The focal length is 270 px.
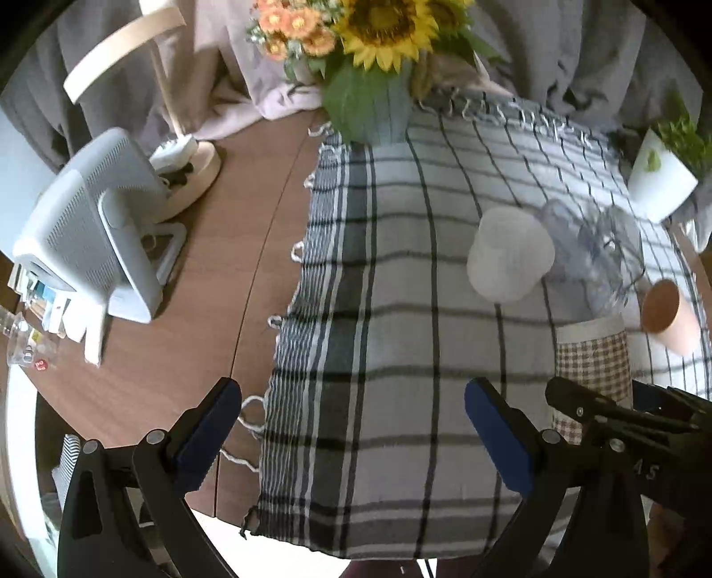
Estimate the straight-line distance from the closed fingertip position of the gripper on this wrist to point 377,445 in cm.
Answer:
9.3

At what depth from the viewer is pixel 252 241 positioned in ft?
0.943

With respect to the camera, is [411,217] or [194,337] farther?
[411,217]

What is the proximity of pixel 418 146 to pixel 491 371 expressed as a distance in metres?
0.309

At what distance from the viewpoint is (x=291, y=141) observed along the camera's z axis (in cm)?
37.6

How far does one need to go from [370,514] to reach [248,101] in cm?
63.8

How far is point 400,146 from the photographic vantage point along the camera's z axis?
1.104 feet

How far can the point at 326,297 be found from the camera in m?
0.240

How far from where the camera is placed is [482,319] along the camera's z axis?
8.67 inches

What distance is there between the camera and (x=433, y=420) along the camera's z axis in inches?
7.45

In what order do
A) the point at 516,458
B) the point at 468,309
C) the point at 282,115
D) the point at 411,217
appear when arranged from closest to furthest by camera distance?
1. the point at 516,458
2. the point at 468,309
3. the point at 411,217
4. the point at 282,115

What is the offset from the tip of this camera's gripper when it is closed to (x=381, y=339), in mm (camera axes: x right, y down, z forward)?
(24, -4, 90)

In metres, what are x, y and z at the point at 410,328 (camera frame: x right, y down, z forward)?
(0.048, 0.023, 0.223)

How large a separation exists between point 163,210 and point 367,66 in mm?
319

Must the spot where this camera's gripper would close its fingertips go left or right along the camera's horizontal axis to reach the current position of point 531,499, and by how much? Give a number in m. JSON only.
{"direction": "right", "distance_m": 0.045}

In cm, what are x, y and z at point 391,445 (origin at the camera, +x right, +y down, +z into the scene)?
(2.9, 10.8, 18.4)

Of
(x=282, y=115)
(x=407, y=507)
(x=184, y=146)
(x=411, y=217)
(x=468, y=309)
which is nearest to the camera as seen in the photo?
(x=407, y=507)

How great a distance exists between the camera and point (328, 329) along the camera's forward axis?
228mm

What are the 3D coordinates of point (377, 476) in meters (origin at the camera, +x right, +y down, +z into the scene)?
(0.019, 0.131, 0.174)

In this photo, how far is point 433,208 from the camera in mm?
278

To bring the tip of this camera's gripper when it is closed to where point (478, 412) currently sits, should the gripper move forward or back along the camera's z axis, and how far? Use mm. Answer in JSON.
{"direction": "back", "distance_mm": 37}

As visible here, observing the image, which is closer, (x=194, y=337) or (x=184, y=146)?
(x=194, y=337)

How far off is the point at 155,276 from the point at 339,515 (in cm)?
28.3

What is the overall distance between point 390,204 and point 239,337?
20.8cm

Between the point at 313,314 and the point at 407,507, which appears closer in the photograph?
the point at 407,507

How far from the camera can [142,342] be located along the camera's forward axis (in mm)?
245

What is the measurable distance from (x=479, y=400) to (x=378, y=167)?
30.4cm
